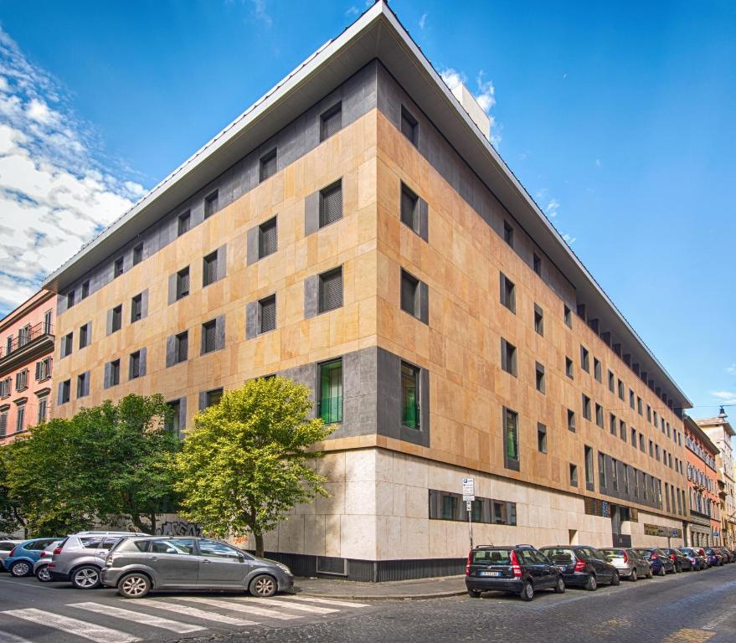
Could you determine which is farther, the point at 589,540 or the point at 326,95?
the point at 589,540

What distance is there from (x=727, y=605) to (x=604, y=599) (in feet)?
10.7

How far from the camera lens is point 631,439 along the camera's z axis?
60344 mm

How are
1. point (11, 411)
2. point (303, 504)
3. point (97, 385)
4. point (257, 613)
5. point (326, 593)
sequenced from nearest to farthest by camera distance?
point (257, 613), point (326, 593), point (303, 504), point (97, 385), point (11, 411)

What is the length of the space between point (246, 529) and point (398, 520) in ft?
17.1

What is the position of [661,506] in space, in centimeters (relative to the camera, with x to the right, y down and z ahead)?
(2847, 1802, 6856)

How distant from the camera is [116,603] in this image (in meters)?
16.4

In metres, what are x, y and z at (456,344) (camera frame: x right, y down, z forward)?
(3.83, 0.99, 30.47)

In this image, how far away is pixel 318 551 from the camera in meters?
24.6

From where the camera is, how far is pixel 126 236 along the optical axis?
138 ft

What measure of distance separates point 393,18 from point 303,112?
614cm

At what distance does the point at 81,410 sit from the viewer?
1294 inches

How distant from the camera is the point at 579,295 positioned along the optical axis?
168ft

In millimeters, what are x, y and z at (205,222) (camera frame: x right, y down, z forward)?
(-8186, -5000, 35562)

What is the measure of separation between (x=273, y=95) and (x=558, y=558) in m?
21.6

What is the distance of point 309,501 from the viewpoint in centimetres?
2436

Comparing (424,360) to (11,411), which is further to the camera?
(11,411)

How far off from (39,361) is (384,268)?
37310 mm

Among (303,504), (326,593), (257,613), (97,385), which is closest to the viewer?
(257,613)

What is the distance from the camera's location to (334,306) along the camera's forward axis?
2689 cm

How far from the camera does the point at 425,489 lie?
26391 millimetres

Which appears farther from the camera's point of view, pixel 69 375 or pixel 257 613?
pixel 69 375

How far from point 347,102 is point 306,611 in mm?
19833
